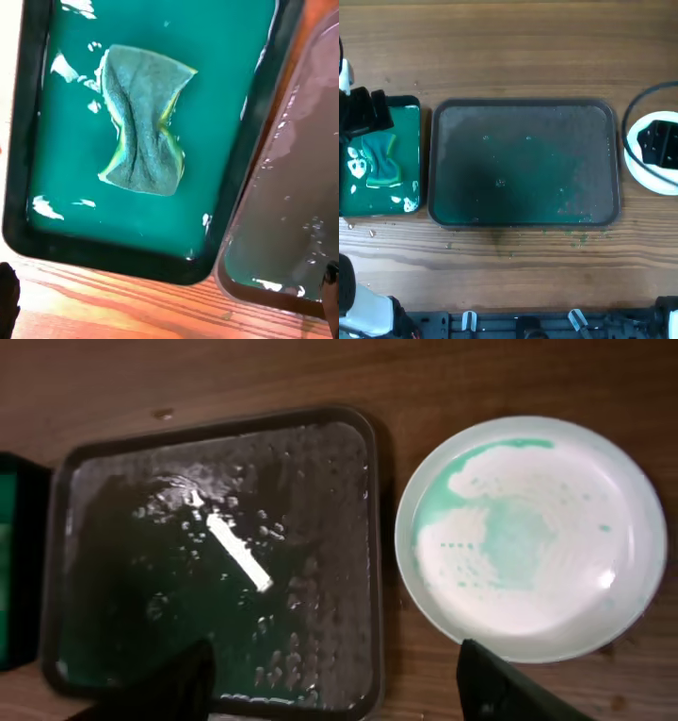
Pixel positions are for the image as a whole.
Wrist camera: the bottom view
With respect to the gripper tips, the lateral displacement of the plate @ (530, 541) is 16 cm to the right.
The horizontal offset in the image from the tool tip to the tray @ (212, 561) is 13 cm to the left.
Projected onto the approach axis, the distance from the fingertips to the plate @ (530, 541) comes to 18 cm.
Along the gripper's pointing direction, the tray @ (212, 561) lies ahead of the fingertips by 24 cm.
